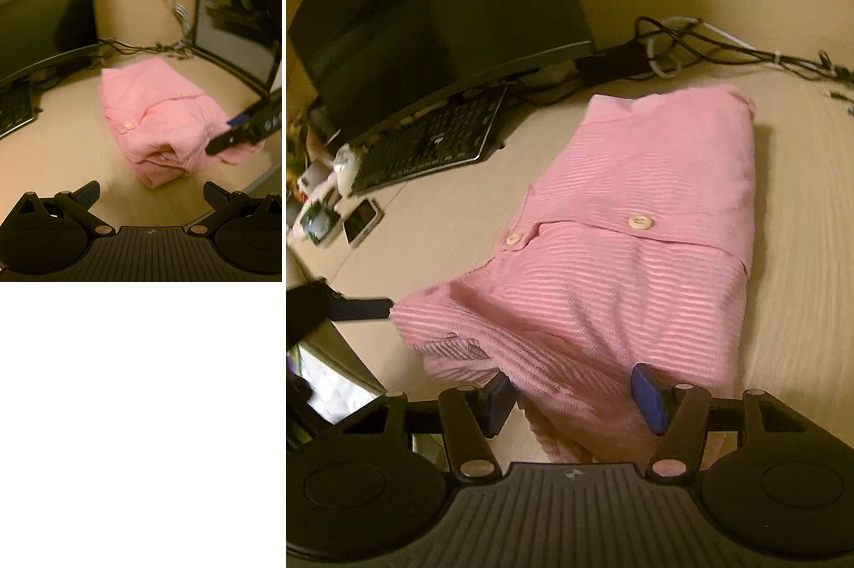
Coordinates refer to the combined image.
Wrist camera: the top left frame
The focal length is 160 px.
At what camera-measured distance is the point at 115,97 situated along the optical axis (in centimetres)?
26.5

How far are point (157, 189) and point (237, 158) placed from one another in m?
0.12

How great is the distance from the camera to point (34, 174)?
0.615 feet

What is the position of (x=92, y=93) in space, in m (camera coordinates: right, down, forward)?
(-0.108, -0.104, 0.335)

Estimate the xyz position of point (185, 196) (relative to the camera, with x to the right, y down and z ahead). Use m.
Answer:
(0.049, 0.061, 0.166)

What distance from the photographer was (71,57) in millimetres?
283

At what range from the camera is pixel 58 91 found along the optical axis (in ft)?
1.19

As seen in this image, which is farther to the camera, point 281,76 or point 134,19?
point 134,19

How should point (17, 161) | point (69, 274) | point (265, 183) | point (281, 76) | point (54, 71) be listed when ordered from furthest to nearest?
point (54, 71) → point (281, 76) → point (17, 161) → point (265, 183) → point (69, 274)

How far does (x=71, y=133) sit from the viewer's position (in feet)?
0.80

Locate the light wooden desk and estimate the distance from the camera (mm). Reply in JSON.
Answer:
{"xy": [53, 156], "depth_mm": 210}

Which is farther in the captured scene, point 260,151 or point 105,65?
point 105,65

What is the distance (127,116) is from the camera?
0.782ft

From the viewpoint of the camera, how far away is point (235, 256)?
37 mm

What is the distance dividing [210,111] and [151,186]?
0.516 ft

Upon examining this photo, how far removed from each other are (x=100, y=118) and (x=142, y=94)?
8.0 centimetres

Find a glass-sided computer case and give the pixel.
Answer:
(238, 43)

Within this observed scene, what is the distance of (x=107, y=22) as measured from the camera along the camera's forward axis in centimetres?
41.9

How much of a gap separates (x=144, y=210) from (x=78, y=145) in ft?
0.43

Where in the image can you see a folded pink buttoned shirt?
(155,121)
